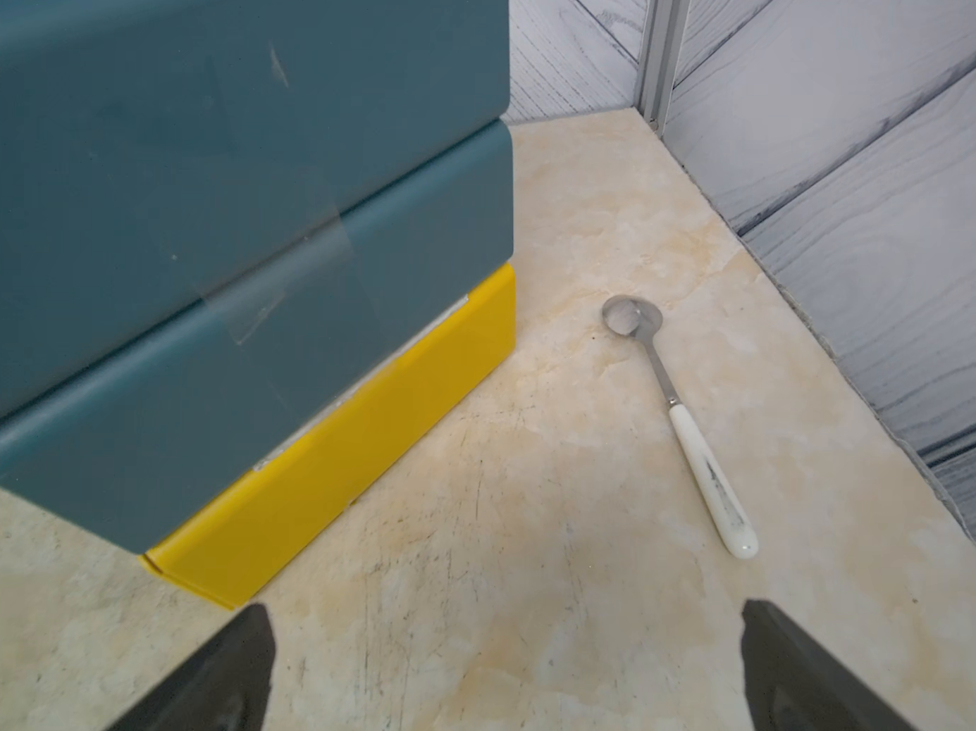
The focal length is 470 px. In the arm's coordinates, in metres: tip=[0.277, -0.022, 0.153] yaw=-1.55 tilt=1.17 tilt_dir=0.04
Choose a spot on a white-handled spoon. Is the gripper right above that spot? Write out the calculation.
White-handled spoon: at (681, 418)
Going straight down, the gripper lands at: (541, 689)
Offset right in the image ≈ 0.084 m
Offset up in the image ≈ 0.120 m
Image right, in the arm's axes = (cos(yaw), sin(yaw)) = (cos(-1.55), sin(-1.55)) = (0.021, -1.000)
Image up, in the arm's axes = (-sin(yaw), cos(yaw)) = (1.000, 0.021)
Move = offset right * image right + offset up * image up = 0.084 * (0.021, -1.000) + 0.120 * (1.000, 0.021) = (0.122, -0.081) m
Goal = tip + move = (0.277, -0.022) + (0.122, -0.081) = (0.399, -0.103) m
Length of the move = sqrt(0.122^2 + (-0.081)^2) = 0.146 m
Lined up (within 0.02 m)? 0.146 >= 0.02, so no
